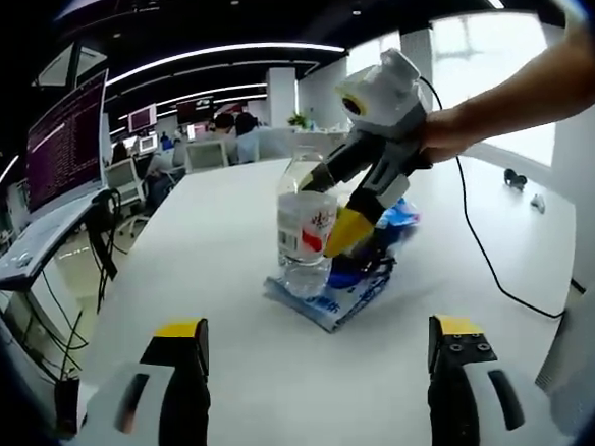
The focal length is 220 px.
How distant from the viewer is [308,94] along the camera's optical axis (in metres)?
5.742

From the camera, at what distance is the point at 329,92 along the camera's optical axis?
4733 millimetres

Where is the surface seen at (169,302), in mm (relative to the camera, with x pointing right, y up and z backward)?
(-175, -105, -241)

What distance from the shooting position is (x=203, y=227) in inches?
17.18

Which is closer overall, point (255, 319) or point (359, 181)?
point (255, 319)

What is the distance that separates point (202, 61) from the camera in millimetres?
3542

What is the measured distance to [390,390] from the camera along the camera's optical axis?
0.131m

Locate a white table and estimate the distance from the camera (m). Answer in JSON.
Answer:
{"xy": [228, 233], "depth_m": 0.405}

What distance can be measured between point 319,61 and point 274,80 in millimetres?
1303

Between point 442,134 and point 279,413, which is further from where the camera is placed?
point 442,134

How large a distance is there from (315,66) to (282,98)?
4.281ft

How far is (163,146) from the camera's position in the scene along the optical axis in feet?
14.659

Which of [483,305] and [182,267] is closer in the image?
[483,305]

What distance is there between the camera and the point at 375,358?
0.539ft

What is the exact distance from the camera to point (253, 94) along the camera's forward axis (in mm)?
5445

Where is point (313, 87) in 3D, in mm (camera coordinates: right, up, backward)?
(397, 3959, -5382)

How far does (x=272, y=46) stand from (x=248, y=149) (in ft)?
9.796

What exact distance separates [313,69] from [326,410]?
6686 mm
